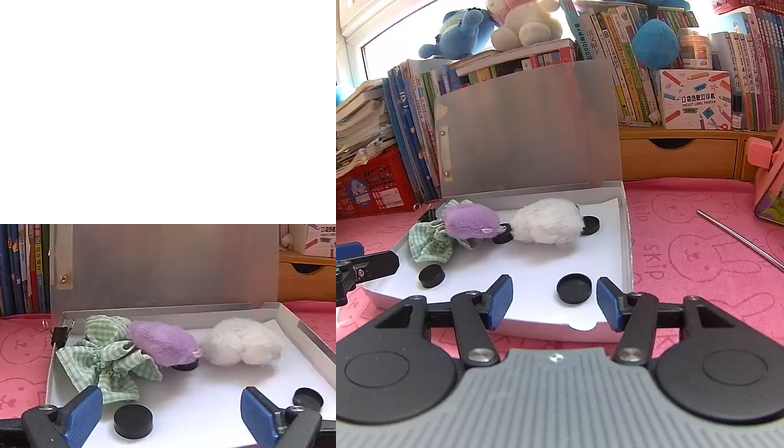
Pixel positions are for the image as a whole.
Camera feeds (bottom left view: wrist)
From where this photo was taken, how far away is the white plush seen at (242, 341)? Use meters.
~0.328 m

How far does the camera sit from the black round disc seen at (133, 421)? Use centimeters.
~25.0 cm

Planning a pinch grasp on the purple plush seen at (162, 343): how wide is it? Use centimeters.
~4.1 cm

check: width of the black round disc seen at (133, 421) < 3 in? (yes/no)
yes

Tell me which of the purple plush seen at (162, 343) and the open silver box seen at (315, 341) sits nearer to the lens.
the purple plush

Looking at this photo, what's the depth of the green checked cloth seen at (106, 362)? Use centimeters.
~28.0 cm

